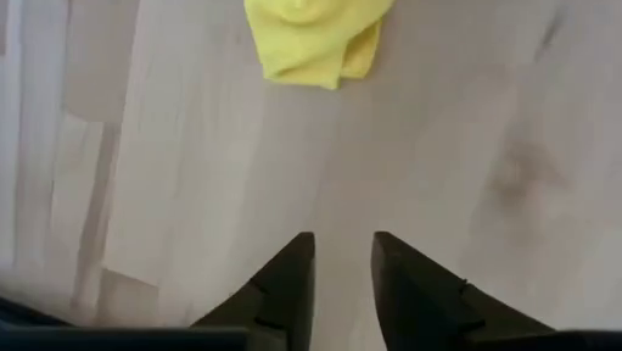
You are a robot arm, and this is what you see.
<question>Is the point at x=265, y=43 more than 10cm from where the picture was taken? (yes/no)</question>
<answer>Yes.</answer>
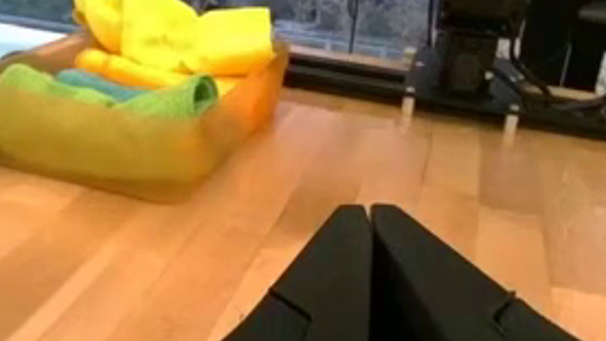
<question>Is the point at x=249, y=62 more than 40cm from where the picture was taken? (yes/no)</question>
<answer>Yes.</answer>
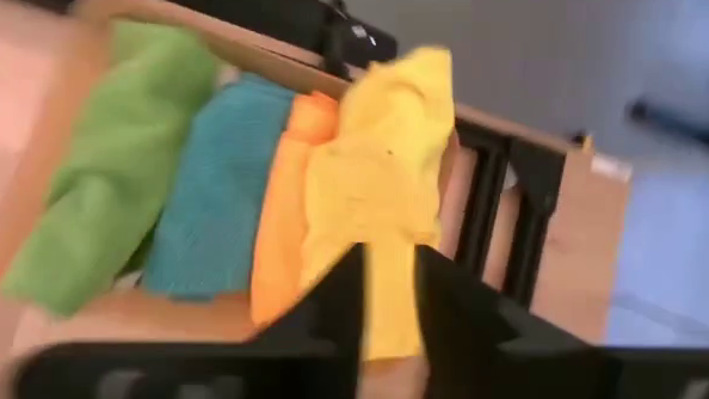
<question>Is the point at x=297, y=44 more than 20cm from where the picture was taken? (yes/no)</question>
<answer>Yes.</answer>
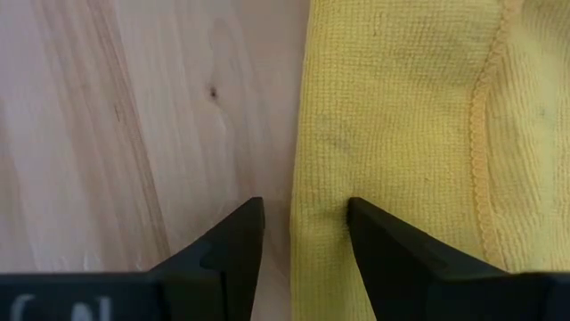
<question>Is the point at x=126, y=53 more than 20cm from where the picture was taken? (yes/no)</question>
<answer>No.</answer>
